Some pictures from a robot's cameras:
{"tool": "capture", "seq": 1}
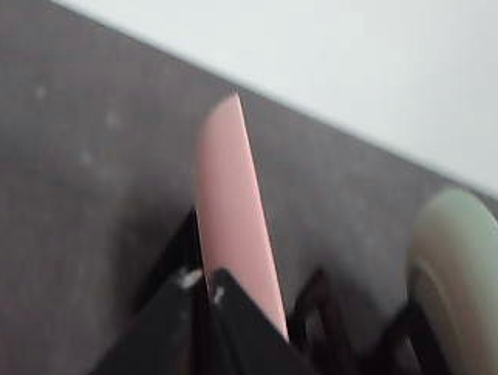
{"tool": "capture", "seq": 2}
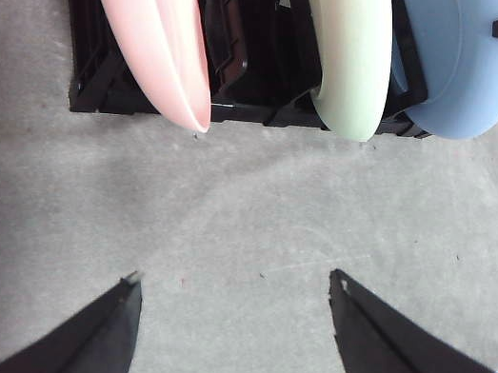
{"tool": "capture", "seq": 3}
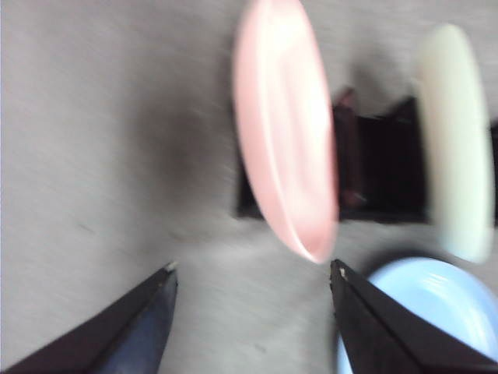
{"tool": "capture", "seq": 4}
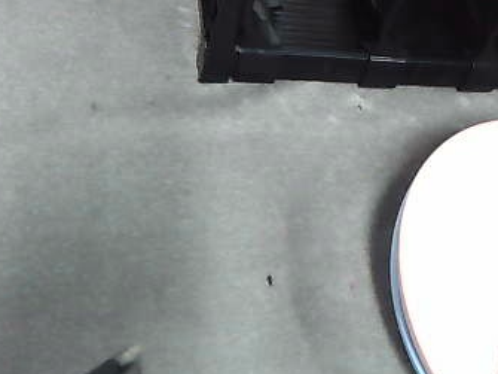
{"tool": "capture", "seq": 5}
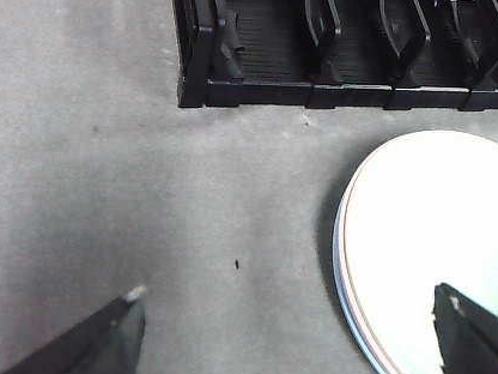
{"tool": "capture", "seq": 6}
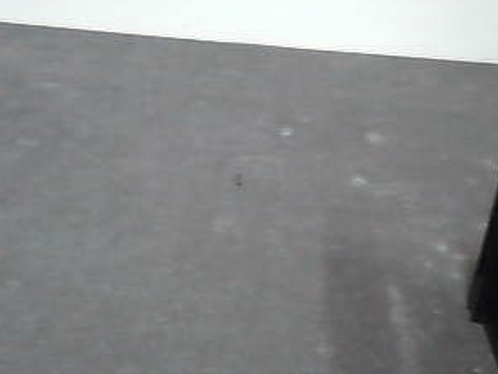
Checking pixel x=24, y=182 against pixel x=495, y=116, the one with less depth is pixel x=24, y=182.
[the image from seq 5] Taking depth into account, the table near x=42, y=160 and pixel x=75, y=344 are 253 millimeters apart.
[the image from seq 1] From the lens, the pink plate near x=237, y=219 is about 280 millimeters away.
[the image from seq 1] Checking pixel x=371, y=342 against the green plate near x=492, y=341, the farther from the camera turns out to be pixel x=371, y=342.
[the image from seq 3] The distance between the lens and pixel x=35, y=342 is 269 millimeters.
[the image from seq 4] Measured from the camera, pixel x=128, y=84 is 356 millimeters away.
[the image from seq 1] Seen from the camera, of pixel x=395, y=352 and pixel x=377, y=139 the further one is pixel x=377, y=139.
